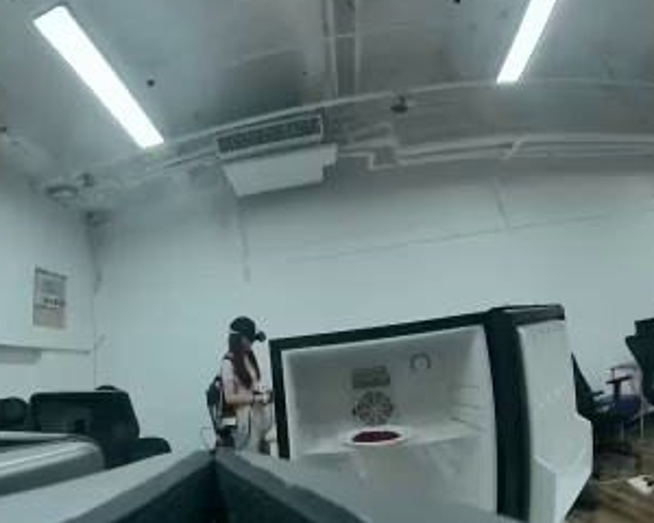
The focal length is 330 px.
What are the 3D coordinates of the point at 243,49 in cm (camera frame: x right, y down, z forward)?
(-54.4, -165.1, 228.2)

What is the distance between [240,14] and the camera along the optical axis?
199.9cm

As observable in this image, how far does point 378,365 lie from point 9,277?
2.882 metres

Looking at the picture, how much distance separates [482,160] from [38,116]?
419.8 centimetres

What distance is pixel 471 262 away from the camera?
322.4 cm

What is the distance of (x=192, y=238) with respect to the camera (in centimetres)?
322.8

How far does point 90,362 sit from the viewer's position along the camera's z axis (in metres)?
2.769

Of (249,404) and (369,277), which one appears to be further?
(369,277)

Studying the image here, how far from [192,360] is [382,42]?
3366 millimetres

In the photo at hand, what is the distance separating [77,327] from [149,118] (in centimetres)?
229.2

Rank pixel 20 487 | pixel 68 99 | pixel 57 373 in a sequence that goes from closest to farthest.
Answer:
pixel 20 487
pixel 68 99
pixel 57 373

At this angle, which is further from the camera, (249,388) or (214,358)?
(214,358)

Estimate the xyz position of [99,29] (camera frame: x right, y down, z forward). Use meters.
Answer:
(-1.417, -1.683, 1.668)

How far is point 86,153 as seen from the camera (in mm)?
2464

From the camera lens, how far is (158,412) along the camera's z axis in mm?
2703

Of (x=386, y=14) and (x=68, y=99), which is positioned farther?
(x=386, y=14)

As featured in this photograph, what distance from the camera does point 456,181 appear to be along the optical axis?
11.263 feet

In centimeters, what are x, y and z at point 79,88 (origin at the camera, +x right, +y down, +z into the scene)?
(-174.5, -139.4, 187.7)

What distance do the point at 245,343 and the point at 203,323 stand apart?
0.890m

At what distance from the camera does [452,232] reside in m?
3.302

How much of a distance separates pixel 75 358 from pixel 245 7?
3.467 metres

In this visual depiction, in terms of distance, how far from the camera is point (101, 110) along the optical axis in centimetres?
212.8

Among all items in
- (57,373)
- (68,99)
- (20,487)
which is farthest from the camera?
(57,373)
